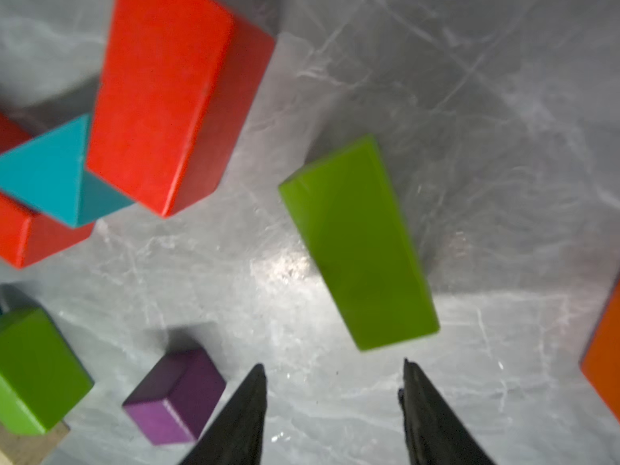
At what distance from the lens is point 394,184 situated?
0.100 meters

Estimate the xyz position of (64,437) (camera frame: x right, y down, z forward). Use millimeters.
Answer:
(-192, 150, 223)

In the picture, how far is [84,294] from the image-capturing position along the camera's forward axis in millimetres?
158

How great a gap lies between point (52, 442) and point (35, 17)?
10.41 inches

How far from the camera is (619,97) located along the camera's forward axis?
0.076 m

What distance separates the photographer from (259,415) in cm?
9.2

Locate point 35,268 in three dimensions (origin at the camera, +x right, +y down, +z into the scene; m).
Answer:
(-0.153, 0.019, 0.158)

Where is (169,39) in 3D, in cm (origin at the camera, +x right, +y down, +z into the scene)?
(-3.5, -4.6, 6.9)

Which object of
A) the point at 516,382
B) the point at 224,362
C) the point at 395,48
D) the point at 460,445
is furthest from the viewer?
the point at 224,362

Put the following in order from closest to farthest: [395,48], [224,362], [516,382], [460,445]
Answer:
[460,445] → [395,48] → [516,382] → [224,362]

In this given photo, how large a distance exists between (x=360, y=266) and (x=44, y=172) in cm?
10.7

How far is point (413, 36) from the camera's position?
0.082 m

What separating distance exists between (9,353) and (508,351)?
25.5 cm

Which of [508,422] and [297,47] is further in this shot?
[508,422]

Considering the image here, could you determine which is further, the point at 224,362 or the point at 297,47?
the point at 224,362

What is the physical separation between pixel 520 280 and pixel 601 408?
78mm

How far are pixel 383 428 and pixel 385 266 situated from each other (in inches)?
4.65

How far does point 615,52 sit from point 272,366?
0.178 meters

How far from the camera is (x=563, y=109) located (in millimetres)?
81

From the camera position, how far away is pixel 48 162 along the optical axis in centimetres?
9.0

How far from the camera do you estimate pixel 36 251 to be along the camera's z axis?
115mm

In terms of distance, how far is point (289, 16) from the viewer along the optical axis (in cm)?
8.7

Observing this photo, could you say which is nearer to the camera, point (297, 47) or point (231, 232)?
point (297, 47)
